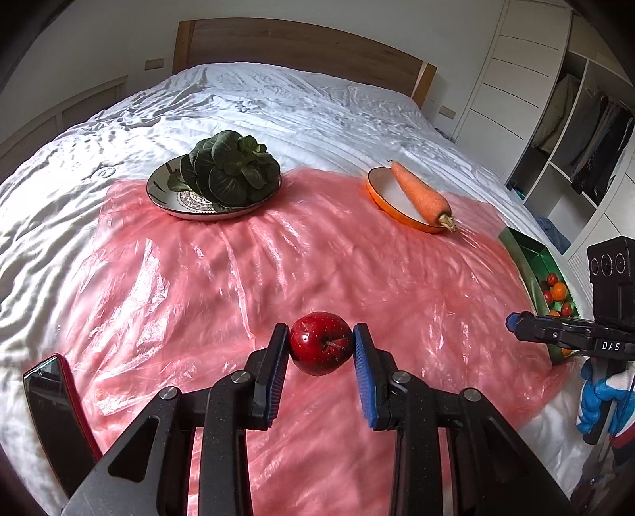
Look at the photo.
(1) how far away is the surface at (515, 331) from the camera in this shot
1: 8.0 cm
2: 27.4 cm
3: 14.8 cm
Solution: 3
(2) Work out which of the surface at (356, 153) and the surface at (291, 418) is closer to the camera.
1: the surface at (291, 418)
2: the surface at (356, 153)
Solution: 1
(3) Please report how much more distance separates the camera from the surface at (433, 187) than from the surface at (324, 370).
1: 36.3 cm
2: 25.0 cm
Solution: 1
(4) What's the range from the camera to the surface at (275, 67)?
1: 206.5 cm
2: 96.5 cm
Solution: 2
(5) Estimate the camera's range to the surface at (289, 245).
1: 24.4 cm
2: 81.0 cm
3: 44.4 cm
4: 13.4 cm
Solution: 1
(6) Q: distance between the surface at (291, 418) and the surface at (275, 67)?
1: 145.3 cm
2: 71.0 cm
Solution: 1
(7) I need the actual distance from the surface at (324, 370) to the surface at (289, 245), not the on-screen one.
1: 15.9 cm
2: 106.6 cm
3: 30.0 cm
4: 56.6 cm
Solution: 1
